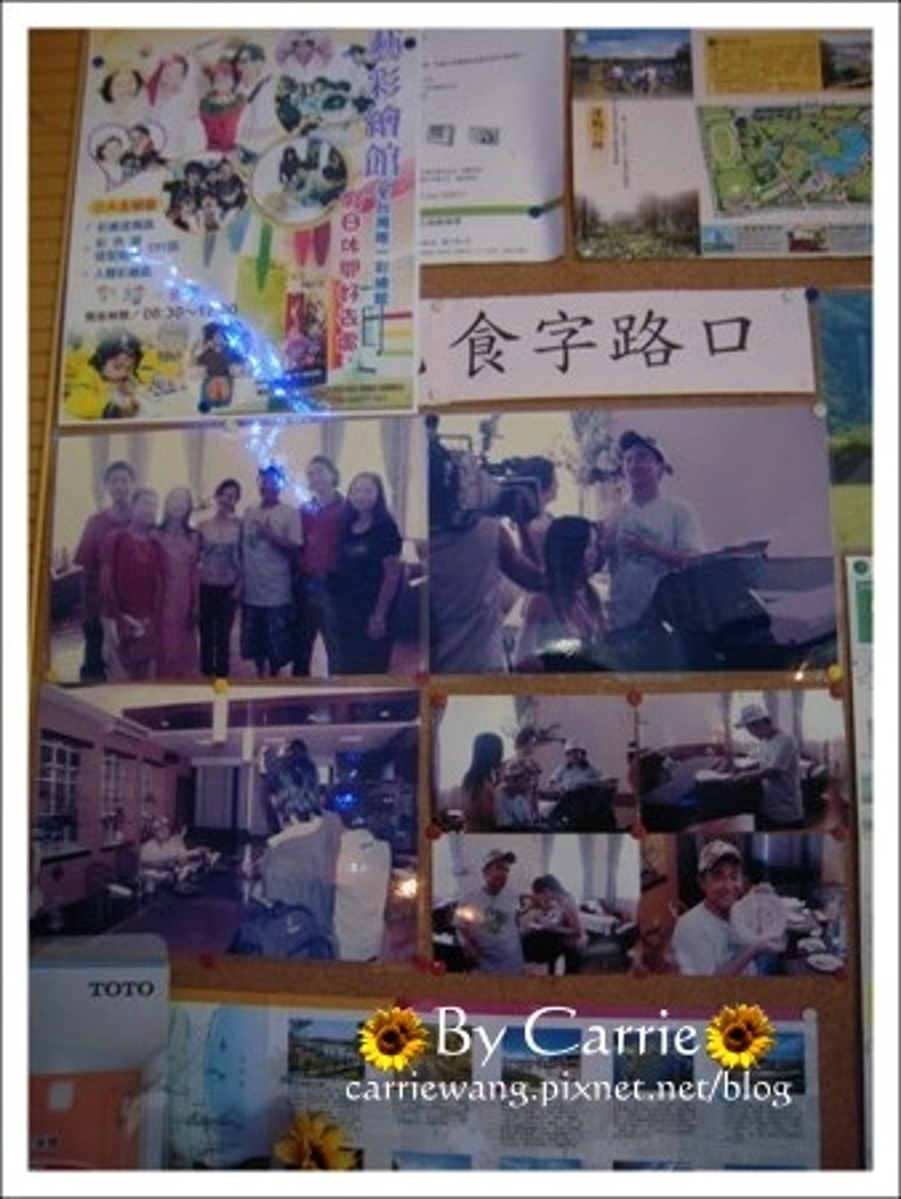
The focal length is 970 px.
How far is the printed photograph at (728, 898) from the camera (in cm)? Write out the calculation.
Edge pixels: (639, 908), (844, 907)
Physical span ≈ 15.0 cm
Apparent span = √((844 - 639)² + (908 - 907)²) = 205 px
Depth = focal length · physical span / apparent span = 970 · 15.0 / 205 = 71.0 cm
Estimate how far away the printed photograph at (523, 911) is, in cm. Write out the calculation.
Edge pixels: (431, 898), (640, 898)
Physical span ≈ 15.5 cm
Apparent span = 640 - 431 = 209 px
Depth = focal length · physical span / apparent span = 970 · 15.5 / 209 = 71.9 cm
